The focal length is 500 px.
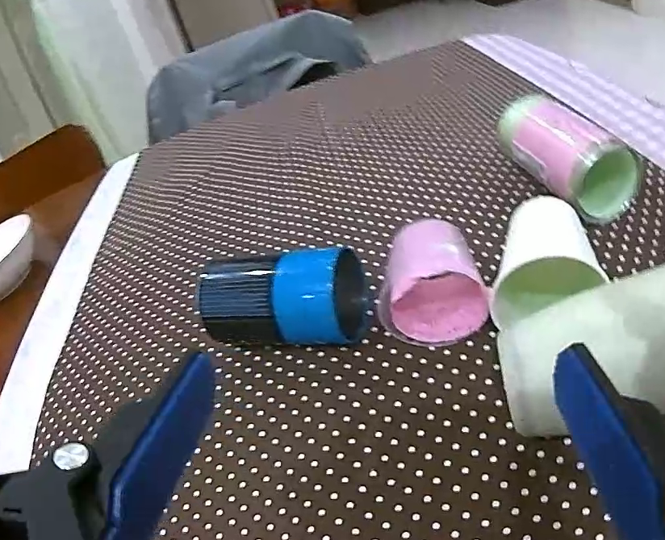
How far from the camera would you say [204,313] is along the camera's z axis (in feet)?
1.145

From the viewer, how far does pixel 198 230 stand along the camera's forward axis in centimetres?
54.9

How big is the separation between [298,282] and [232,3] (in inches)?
148.15

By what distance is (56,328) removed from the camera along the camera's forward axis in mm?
489

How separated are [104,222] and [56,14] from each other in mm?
1951

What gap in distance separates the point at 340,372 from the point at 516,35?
311.4 centimetres

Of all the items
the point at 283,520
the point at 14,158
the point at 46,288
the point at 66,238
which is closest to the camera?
the point at 283,520

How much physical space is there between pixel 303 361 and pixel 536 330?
0.176 meters

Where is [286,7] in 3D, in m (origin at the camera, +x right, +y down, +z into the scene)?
(-0.489, -2.515, 4.323)

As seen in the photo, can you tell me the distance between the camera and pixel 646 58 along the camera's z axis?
2059mm

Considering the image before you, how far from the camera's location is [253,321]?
334 mm

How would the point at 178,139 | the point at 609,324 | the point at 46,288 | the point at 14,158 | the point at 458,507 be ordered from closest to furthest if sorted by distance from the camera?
the point at 609,324 → the point at 458,507 → the point at 46,288 → the point at 178,139 → the point at 14,158

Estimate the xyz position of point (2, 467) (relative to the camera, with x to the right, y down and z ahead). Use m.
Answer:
(-0.298, 0.183, 0.348)

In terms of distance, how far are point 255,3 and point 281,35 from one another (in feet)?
9.508

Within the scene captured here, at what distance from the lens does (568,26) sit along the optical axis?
2.690 meters

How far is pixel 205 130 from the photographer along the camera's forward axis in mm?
802

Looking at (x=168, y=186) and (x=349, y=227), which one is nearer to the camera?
(x=349, y=227)

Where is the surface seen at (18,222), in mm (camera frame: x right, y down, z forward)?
(-482, -59, 647)

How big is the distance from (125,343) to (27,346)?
0.159m

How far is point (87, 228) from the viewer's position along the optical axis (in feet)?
2.160

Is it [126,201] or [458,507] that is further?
[126,201]

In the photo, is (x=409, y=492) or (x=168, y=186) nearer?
(x=409, y=492)

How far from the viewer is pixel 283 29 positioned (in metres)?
1.001
